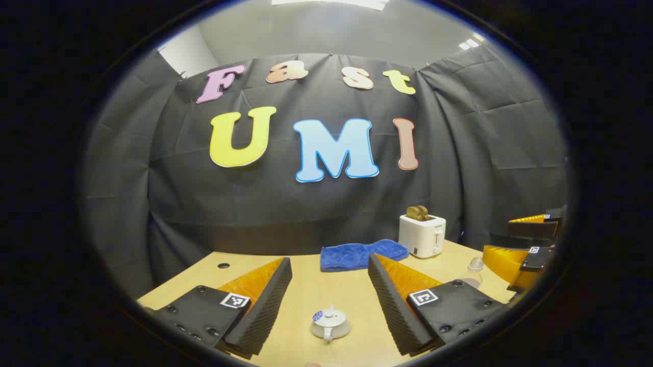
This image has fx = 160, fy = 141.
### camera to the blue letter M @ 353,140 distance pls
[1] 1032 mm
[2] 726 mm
[2] 726 mm

